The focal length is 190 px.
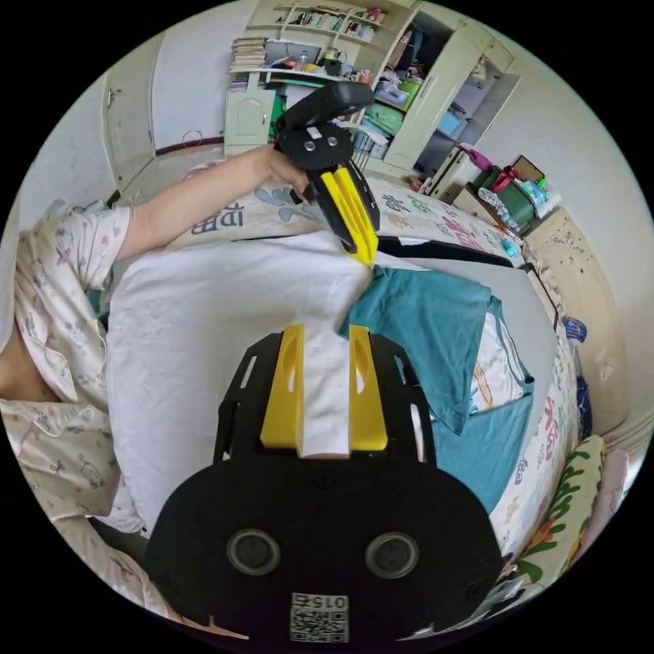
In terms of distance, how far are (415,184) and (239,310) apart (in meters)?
2.59

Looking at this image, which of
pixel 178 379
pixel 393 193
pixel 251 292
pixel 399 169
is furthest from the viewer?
pixel 399 169

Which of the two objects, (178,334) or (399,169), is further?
(399,169)

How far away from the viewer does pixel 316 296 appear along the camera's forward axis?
0.742 feet

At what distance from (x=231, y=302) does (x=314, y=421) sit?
15.2 cm

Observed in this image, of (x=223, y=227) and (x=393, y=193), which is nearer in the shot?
(x=223, y=227)

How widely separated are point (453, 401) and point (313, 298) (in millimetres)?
222

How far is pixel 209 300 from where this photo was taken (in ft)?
0.63

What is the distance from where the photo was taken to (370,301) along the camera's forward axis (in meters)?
0.23

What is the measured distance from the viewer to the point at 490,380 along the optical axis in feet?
0.83

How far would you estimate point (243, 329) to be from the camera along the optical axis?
0.19 meters

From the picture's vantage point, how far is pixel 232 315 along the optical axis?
192mm

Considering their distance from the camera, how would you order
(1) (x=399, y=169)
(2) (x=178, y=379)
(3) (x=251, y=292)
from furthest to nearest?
(1) (x=399, y=169) → (3) (x=251, y=292) → (2) (x=178, y=379)

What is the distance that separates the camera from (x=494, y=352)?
284 millimetres

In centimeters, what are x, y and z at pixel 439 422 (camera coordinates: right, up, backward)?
(14.0, -10.9, -19.7)

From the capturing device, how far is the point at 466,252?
0.43 metres

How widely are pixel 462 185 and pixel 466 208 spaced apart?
1.325 ft

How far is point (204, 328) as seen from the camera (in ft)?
0.59

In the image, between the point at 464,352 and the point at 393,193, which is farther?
the point at 393,193

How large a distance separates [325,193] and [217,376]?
21.2 centimetres

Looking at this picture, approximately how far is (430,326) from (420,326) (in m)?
0.02

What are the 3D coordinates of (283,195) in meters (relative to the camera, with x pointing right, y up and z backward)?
(-0.082, 0.268, -0.321)

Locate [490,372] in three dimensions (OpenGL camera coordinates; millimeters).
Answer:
(290, -70, -261)
